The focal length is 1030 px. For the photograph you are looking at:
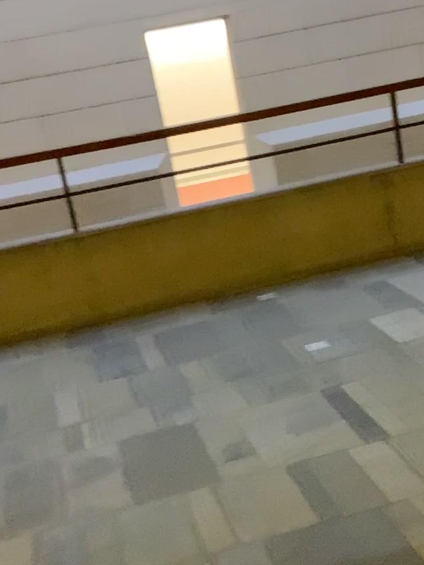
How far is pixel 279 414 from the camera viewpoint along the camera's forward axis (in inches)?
147

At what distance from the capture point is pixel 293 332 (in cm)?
473

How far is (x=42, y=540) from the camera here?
3.13 meters

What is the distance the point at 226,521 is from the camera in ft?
9.91

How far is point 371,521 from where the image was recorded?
9.30 ft
